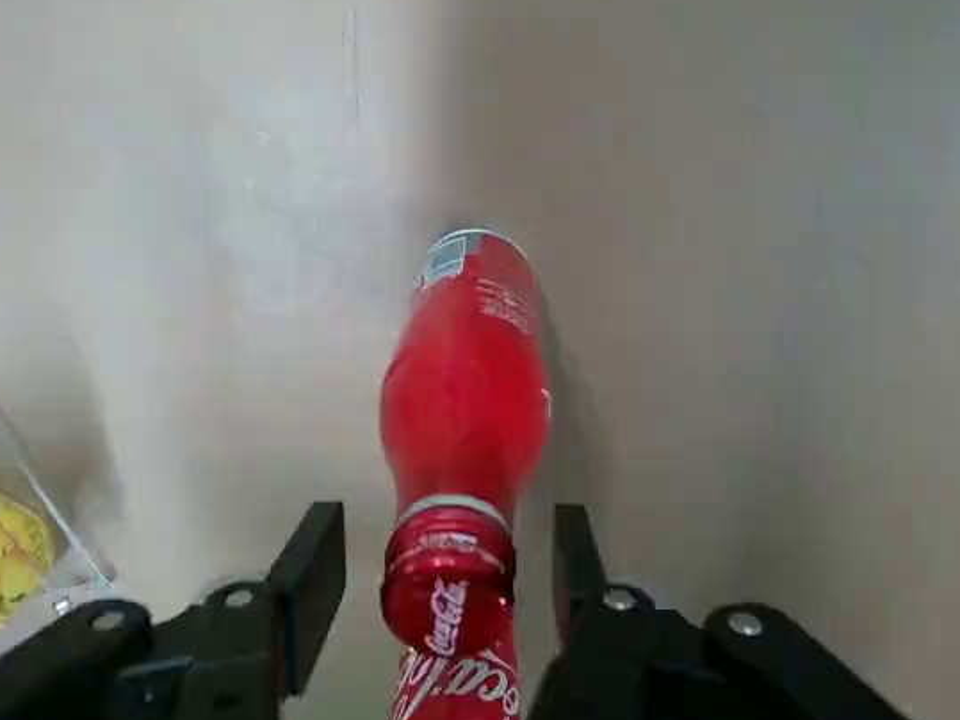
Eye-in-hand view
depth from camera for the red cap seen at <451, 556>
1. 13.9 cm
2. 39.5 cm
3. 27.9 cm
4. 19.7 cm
1
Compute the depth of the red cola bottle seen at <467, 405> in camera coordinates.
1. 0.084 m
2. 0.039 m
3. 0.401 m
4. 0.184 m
4
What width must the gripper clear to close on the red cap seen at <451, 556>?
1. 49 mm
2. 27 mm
2
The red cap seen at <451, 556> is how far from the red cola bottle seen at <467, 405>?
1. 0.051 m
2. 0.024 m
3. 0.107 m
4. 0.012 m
1
